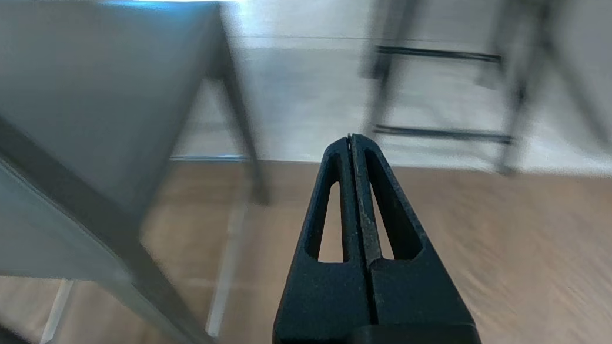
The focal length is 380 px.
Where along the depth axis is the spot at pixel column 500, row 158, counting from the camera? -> Roughly 107.6 cm
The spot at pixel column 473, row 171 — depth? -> Roughly 105.4 cm
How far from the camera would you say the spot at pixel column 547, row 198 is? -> Roughly 99.3 cm
